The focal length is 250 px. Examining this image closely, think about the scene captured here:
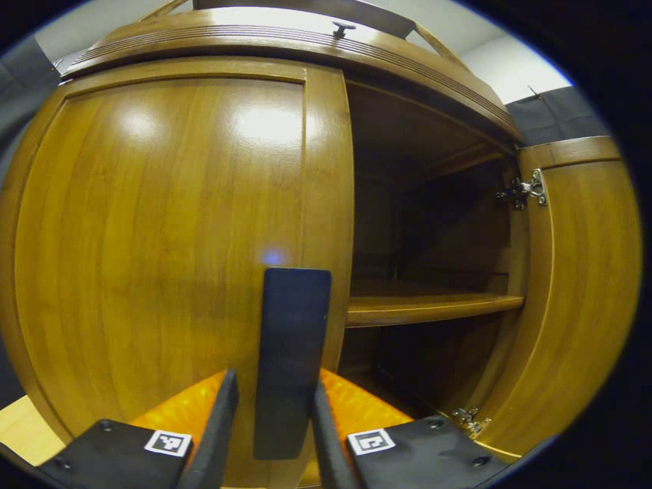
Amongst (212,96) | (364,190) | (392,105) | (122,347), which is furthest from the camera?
(364,190)

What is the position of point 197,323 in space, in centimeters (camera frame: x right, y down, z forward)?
(-7.1, 5.1, 11.9)

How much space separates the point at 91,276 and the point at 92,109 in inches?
5.74

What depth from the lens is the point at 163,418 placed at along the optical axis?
6.0 centimetres

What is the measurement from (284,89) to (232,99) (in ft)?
0.132

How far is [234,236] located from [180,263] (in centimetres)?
3.5

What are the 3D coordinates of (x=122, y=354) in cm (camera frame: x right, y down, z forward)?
(-12.0, 7.7, 9.9)

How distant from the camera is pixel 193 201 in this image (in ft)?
0.404

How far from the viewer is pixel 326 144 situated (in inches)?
6.11

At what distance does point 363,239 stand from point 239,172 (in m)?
0.439

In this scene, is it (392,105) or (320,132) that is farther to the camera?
(392,105)

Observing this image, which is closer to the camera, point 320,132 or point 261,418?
point 261,418

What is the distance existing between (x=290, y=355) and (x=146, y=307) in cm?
8.7

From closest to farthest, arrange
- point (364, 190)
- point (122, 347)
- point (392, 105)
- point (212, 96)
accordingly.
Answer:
point (122, 347) → point (212, 96) → point (392, 105) → point (364, 190)

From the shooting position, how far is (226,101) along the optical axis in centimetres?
13.3

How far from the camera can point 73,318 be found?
8.7cm

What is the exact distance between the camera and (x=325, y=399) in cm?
9.8

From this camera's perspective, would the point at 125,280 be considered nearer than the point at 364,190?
Yes

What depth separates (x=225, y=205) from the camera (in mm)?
130

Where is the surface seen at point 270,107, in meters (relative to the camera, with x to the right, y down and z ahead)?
(-0.031, -0.108, 0.144)

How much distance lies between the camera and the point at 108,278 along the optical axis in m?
0.101

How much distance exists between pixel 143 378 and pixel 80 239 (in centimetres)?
11.0

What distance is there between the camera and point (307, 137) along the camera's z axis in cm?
15.0
